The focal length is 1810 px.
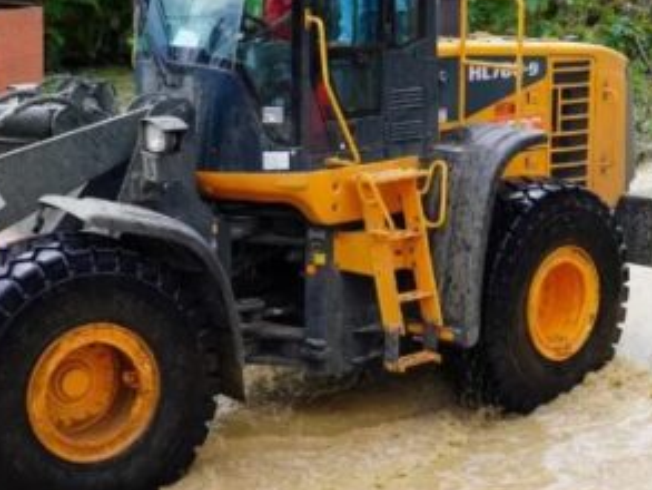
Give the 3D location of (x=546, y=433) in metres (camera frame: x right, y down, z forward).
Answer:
(1.18, 1.00, 9.62)

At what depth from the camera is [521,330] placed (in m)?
9.68

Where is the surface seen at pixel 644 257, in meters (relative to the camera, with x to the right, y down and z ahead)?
(1.99, 0.08, 11.22)

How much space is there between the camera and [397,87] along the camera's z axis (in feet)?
29.8

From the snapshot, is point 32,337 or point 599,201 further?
point 599,201

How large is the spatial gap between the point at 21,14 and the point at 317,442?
32.4 ft

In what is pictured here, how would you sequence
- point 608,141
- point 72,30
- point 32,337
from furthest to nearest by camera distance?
point 72,30
point 608,141
point 32,337

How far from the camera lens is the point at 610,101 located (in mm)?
11119

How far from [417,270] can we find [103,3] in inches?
621

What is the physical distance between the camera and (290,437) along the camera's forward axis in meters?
9.39

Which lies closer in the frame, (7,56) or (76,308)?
(76,308)

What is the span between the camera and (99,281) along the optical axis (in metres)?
7.72

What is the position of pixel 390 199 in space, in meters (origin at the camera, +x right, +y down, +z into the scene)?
(0.33, -0.23, 9.10)

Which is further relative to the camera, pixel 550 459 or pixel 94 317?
pixel 550 459

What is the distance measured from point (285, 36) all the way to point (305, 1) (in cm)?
20

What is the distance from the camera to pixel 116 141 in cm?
855

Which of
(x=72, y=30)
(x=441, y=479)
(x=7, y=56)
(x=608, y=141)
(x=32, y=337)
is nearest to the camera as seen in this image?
(x=32, y=337)

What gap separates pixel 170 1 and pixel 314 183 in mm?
1169

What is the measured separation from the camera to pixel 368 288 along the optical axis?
9118 mm

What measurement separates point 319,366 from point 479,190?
4.14ft

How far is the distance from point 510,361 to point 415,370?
100 centimetres

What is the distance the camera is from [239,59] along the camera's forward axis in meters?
8.68

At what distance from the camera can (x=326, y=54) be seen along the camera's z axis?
28.5ft
